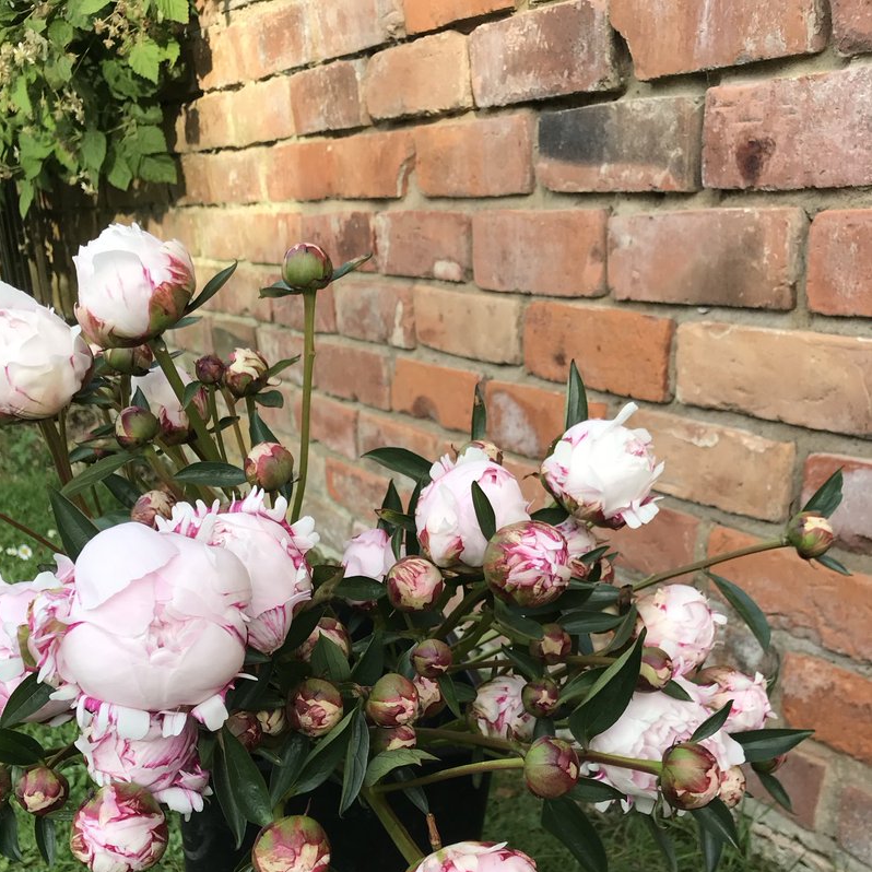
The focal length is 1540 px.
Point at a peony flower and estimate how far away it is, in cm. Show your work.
Location: (153, 623)
Endpoints: (78, 576), (237, 673)
Span in the image = √((237 − 78)² + (673 − 576)²) = 186 px
Real span ≈ 11.2 cm
Depth = focal length × real span / span in the image = 1540 × 11.2 / 186 = 92.7 cm
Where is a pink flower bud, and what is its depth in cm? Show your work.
Location: (119, 832)
Endpoints: (83, 863), (155, 800)
Span in the image = √((155 − 83)² + (863 − 800)²) = 96 px
Real span ≈ 6.4 cm
Depth = focal length × real span / span in the image = 1540 × 6.4 / 96 = 102.7 cm
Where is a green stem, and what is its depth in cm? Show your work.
Location: (306, 399)
Endpoints: (293, 522), (310, 291)
Span in the image = √((310 − 293)² + (522 − 291)²) = 232 px
Real span ≈ 18.3 cm
Depth = focal length × real span / span in the image = 1540 × 18.3 / 232 = 121.5 cm
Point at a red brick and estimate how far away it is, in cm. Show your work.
Location: (708, 256)
Endpoints: (609, 256), (798, 256)
Span in the image = 798 − 609 = 189 px
Real span ≈ 17.9 cm
Depth = focal length × real span / span in the image = 1540 × 17.9 / 189 = 145.9 cm
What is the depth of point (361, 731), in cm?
103.8
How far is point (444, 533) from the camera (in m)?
1.073
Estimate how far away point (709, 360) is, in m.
1.496
